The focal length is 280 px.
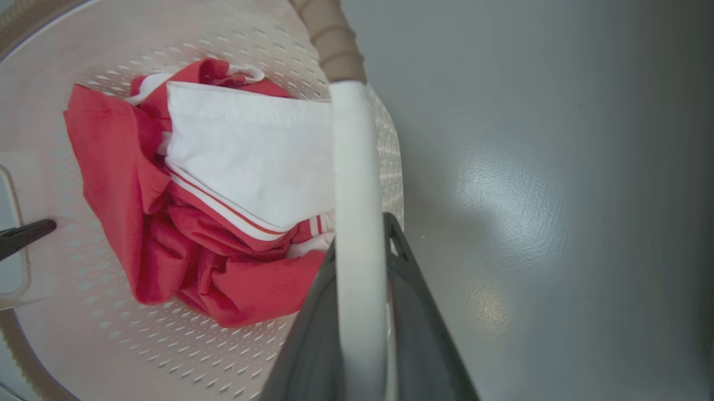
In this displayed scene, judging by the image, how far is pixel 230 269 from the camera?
0.180 meters

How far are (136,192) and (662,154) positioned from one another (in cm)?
32.4

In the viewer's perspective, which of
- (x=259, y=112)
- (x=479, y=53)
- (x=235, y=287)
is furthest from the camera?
(x=479, y=53)

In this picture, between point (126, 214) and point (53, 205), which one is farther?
point (53, 205)

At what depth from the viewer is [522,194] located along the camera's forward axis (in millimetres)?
200

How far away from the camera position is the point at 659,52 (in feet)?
0.539

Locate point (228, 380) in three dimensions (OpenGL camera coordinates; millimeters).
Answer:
(-93, -130, -193)

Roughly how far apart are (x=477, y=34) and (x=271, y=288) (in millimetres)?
238

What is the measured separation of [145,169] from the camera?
5.76 inches

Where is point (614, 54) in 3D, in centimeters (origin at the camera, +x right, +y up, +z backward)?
(17.1, 9.8, -17.4)

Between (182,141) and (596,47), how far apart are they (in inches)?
10.51

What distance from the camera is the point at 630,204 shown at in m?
0.177

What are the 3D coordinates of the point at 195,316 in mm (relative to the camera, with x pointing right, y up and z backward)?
(-131, -94, -219)

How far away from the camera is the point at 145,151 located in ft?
0.478

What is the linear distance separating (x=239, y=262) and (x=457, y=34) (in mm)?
232

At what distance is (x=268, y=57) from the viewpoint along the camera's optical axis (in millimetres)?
166

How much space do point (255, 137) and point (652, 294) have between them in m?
0.276

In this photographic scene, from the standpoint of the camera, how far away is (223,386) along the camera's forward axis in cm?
19.2

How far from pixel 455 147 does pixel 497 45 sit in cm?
7.9

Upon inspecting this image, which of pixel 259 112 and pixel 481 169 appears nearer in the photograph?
pixel 259 112

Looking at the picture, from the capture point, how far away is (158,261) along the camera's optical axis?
169 millimetres

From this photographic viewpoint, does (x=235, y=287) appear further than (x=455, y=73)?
No

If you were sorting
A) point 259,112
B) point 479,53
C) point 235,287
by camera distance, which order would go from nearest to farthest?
point 259,112, point 235,287, point 479,53
